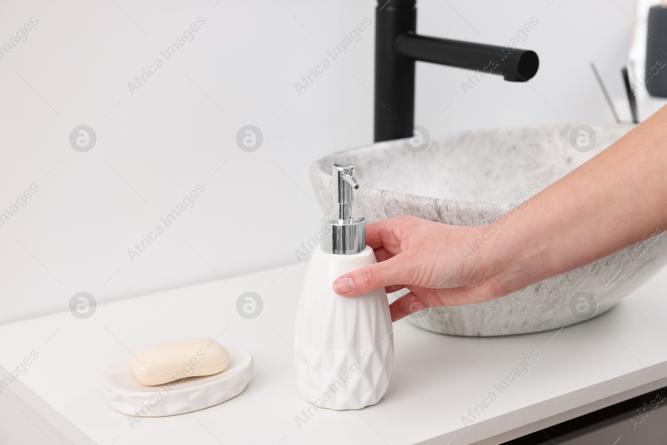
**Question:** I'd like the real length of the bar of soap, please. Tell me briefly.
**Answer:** Maybe 78 mm.

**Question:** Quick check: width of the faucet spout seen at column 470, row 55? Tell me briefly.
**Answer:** Looks like 24 mm.

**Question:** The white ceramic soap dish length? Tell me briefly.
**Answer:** Best guess, 109 mm.

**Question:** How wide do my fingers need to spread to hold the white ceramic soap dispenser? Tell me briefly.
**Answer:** Maybe 69 mm.

